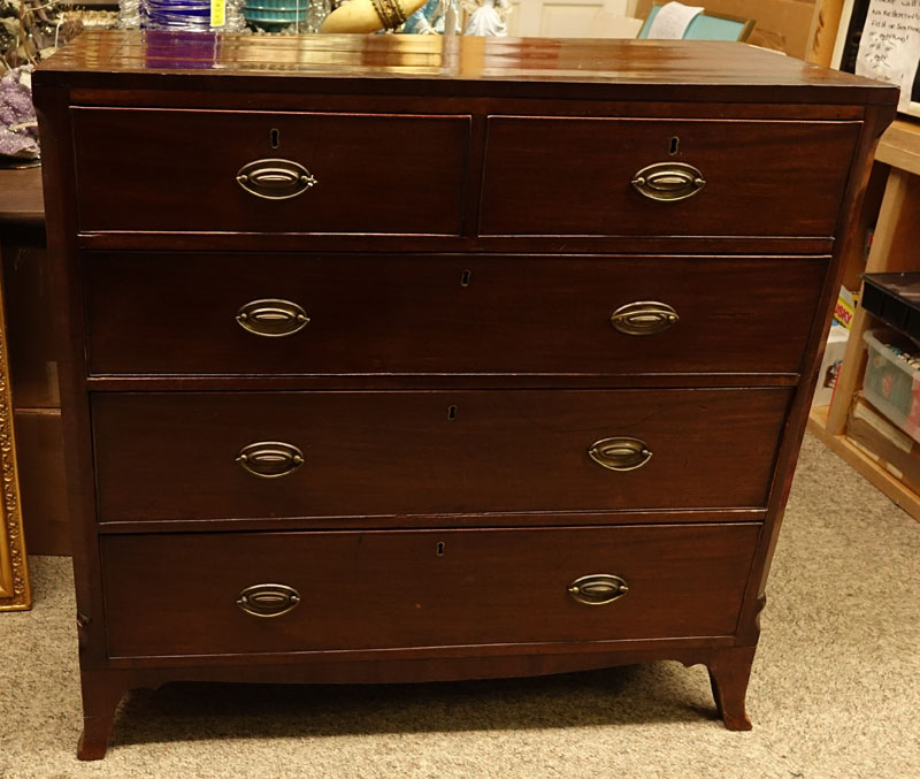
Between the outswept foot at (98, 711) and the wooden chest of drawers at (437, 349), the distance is 0.7 metres.
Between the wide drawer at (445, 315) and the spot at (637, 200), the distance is 0.3 metres.
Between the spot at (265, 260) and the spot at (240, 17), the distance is 0.8 metres.
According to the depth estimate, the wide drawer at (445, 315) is 2.2 metres from the camera.
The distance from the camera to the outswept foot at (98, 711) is 2.4 metres.
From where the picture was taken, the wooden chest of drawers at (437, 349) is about 2.2 metres away.
